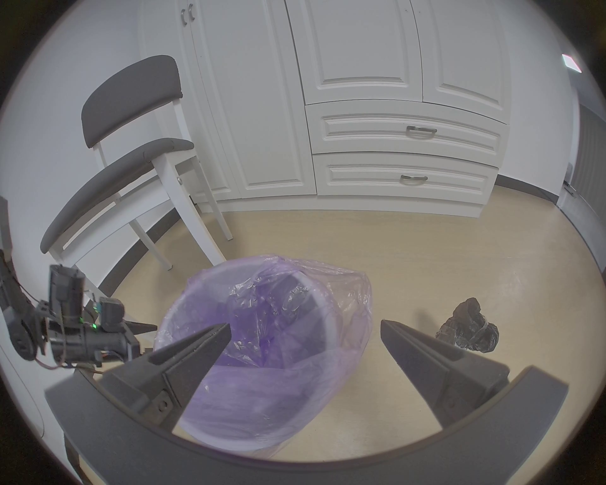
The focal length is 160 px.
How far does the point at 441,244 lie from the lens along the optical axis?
0.48 m

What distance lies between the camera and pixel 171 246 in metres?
0.75

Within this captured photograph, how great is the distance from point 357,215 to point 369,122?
1.224ft

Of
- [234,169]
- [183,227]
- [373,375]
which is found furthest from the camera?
[183,227]

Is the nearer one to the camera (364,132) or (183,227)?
(364,132)

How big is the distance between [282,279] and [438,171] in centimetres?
68.2

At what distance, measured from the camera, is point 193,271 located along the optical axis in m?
0.59

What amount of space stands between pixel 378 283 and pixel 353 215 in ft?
1.15

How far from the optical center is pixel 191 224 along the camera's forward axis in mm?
251

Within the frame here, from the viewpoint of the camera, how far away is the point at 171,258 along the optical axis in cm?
67.8

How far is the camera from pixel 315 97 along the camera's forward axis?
0.43 m

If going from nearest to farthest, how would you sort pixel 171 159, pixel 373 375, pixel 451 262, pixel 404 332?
pixel 404 332 < pixel 171 159 < pixel 373 375 < pixel 451 262

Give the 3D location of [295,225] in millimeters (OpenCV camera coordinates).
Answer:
(-31, -78, 705)

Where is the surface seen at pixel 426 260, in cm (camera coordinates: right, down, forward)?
(40.1, 5.6, 45.1)

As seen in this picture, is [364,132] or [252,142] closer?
[364,132]

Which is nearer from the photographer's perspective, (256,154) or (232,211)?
(256,154)

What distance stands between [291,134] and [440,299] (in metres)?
0.73

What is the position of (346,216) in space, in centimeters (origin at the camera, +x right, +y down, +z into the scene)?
(18.9, -11.5, 69.2)

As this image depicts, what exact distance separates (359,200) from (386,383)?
0.65 meters

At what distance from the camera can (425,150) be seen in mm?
443

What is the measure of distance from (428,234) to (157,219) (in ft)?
4.80

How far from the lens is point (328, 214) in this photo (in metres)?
0.73

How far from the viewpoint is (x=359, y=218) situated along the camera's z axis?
0.67 meters
